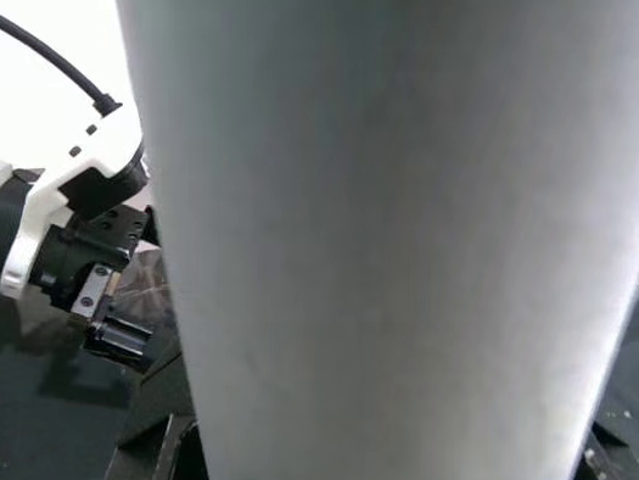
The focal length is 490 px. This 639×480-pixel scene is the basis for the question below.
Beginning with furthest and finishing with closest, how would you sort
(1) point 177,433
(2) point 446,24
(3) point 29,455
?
(3) point 29,455, (1) point 177,433, (2) point 446,24

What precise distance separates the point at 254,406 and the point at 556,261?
3.6 centimetres

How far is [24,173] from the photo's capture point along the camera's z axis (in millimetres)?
233

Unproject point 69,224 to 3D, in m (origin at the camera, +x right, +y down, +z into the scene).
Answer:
(-0.116, -0.007, 0.224)

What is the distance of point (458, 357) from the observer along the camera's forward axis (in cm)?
5.0

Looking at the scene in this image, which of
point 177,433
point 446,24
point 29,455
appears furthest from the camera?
point 29,455

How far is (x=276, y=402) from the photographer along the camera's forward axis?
56 millimetres

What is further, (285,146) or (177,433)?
(177,433)

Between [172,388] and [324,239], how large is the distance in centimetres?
4.1

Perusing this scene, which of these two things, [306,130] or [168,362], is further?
[168,362]

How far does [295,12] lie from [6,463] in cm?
29.9

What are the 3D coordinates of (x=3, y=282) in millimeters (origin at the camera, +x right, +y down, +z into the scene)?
(-140, 19, 213)

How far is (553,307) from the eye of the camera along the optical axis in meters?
0.050

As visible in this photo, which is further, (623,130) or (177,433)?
(177,433)

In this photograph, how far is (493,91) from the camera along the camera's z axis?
0.040 meters

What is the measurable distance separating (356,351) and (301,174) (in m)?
0.019

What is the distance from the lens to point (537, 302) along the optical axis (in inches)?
1.92

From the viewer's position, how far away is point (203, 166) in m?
0.048

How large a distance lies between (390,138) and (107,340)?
249 mm

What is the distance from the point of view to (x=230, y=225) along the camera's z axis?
0.049 meters

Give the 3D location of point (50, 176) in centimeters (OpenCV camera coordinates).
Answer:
(-11.6, -2.7, 20.6)

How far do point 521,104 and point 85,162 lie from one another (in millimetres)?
196

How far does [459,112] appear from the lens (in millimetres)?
41
